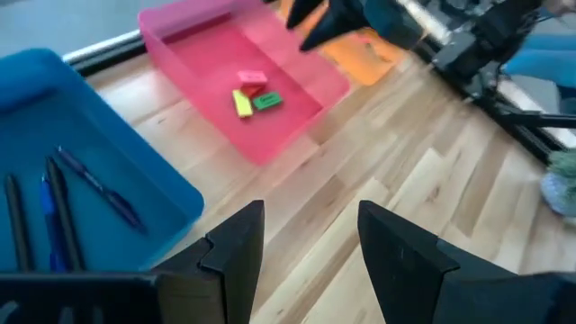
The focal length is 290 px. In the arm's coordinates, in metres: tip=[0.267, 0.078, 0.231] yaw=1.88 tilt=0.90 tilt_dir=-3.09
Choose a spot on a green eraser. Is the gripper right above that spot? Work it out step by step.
Green eraser: at (271, 99)
Where the gripper would land: (231, 289)
Error right in the image: about 0.035 m
Error up in the image: about 0.272 m
Image right, in the arm's axes = (cos(yaw), sin(yaw)) = (cos(1.88), sin(1.88)) = (-0.304, 0.953)
Image up, in the arm's axes = (-sin(yaw), cos(yaw)) = (-0.953, -0.304)
Move = error right * image right + error up * image up = 0.035 * (-0.304, 0.953) + 0.272 * (-0.953, -0.304) = (-0.270, -0.049) m
Target = tip + move = (0.267, 0.078) + (-0.270, -0.049) = (-0.003, 0.029) m
Distance to move = sqrt((-0.270)^2 + (-0.049)^2) = 0.274 m
Lined up (within 0.02 m)? 0.274 >= 0.02, so no
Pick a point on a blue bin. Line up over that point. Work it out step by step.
Blue bin: at (55, 112)
Where the gripper would land: (231, 289)
Error right in the image: about -0.229 m
Error up in the image: about 0.188 m
Image right, in the arm's axes = (cos(yaw), sin(yaw)) = (cos(1.88), sin(1.88)) = (-0.304, 0.953)
Image up, in the arm's axes = (-sin(yaw), cos(yaw)) = (-0.953, -0.304)
Move = error right * image right + error up * image up = -0.229 * (-0.304, 0.953) + 0.188 * (-0.953, -0.304) = (-0.110, -0.275) m
Target = tip + move = (0.267, 0.078) + (-0.110, -0.275) = (0.157, -0.197) m
Distance to move = sqrt((-0.110)^2 + (-0.275)^2) = 0.296 m
Lined up before moving (within 0.02 m)? 0.296 >= 0.02, so no
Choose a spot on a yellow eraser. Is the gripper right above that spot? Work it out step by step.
Yellow eraser: at (240, 99)
Where the gripper would land: (231, 289)
Error right in the image: about -0.012 m (measured parallel to the ground, though from here the point appears right of the landing spot)
Error up in the image: about 0.262 m
Image right, in the arm's axes = (cos(yaw), sin(yaw)) = (cos(1.88), sin(1.88)) = (-0.304, 0.953)
Image up, in the arm's axes = (-sin(yaw), cos(yaw)) = (-0.953, -0.304)
Move = error right * image right + error up * image up = -0.012 * (-0.304, 0.953) + 0.262 * (-0.953, -0.304) = (-0.246, -0.091) m
Target = tip + move = (0.267, 0.078) + (-0.246, -0.091) = (0.021, -0.013) m
Distance to move = sqrt((-0.246)^2 + (-0.091)^2) = 0.262 m
Lined up (within 0.02 m)? 0.262 >= 0.02, so no
